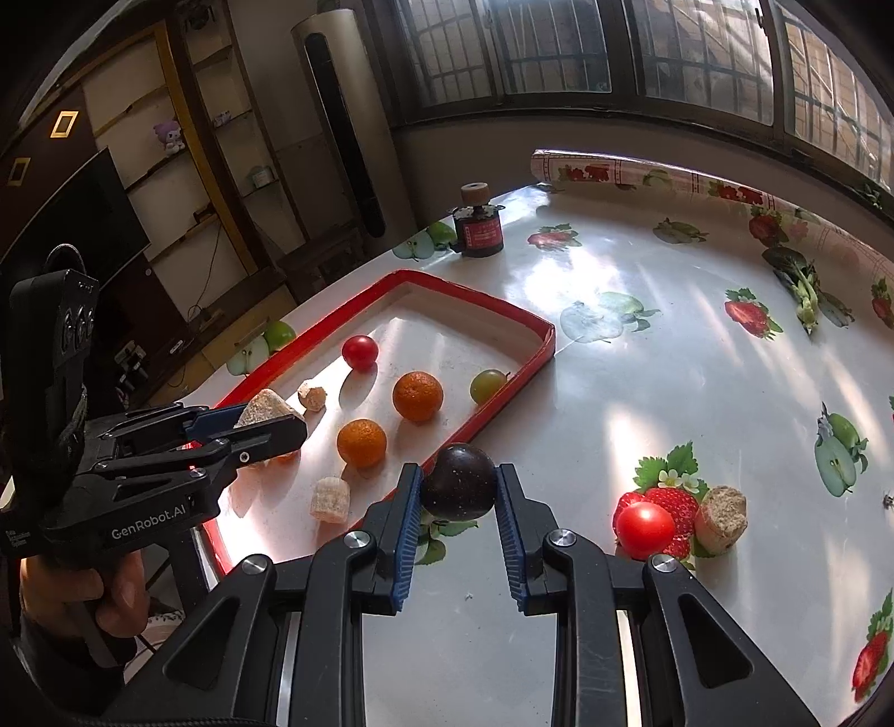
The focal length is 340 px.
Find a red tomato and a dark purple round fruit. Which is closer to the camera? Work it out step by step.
Red tomato: pixel (644, 529), depth: about 14.9 cm
Dark purple round fruit: pixel (460, 488), depth: about 11.2 cm
Compare the depths: 11.2 < 14.9
Answer: dark purple round fruit
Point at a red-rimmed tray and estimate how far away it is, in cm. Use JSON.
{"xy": [486, 417], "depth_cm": 23.4}
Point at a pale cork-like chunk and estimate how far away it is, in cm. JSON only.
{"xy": [721, 518], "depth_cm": 13.7}
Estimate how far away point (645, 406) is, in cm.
22.5
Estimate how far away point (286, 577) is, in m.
0.06
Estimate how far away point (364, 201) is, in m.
1.73
